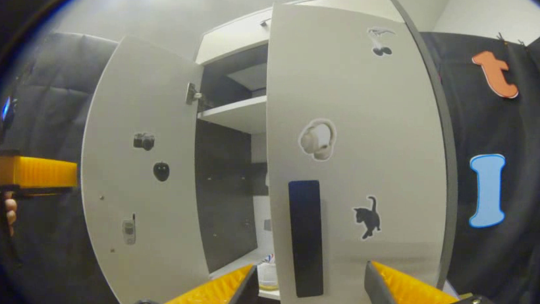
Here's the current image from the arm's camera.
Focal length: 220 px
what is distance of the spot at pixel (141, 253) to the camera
294 mm
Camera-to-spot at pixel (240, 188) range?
641 mm
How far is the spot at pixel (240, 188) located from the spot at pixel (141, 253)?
387 mm
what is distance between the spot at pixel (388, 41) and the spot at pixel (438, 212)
332 mm
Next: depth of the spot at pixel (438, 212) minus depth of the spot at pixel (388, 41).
-54 mm
